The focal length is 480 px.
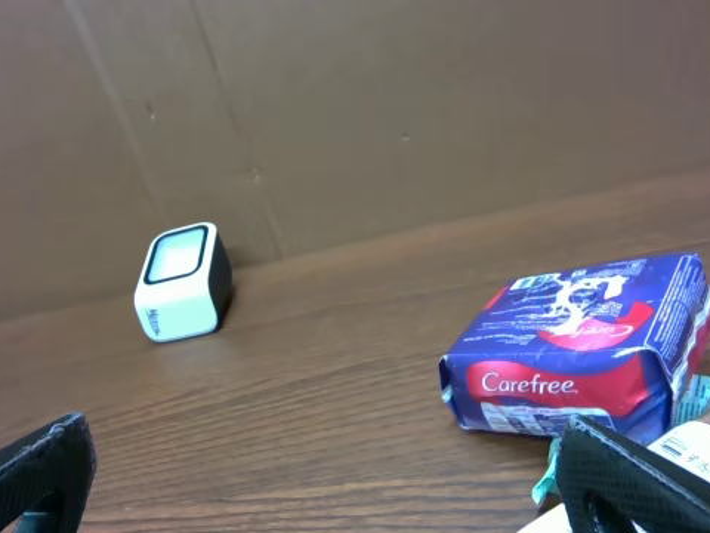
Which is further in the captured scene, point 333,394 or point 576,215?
point 576,215

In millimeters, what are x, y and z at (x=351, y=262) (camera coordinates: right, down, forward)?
(-6, -5, 591)

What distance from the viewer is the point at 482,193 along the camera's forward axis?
0.614 metres

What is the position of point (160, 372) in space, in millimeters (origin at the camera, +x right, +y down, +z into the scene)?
(-200, 108, 479)

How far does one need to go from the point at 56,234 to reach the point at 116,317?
0.545ft

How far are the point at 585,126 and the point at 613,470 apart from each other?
57.5cm

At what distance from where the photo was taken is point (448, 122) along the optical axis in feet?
1.893

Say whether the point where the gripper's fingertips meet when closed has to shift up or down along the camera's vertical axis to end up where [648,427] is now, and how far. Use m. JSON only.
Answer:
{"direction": "down", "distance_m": 0.040}

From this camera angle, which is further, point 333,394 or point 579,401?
point 333,394

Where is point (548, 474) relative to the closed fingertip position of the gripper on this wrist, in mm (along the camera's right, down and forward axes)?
(108, 75, 164)

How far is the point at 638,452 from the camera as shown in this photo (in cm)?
7.8

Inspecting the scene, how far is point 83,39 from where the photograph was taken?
0.547 m

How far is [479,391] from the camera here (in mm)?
286

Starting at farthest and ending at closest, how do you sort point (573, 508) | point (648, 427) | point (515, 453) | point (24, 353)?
point (24, 353), point (515, 453), point (648, 427), point (573, 508)

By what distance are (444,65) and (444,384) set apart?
1.268 feet

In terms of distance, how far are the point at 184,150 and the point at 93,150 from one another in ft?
0.409

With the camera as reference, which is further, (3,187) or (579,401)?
(3,187)

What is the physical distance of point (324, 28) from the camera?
1.758ft

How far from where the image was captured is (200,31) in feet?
1.773

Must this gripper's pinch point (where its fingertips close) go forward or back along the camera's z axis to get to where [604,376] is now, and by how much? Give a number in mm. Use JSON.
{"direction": "forward", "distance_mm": 137}

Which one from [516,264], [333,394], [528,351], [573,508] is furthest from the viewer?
[516,264]

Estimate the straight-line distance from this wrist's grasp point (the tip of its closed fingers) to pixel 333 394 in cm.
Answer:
29.8

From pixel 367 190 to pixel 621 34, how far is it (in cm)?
32.1

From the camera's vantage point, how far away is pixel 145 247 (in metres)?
0.671

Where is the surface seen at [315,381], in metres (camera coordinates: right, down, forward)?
(-0.034, 0.097, 0.406)

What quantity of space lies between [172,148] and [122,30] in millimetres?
145

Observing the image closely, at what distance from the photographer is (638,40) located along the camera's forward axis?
0.530m
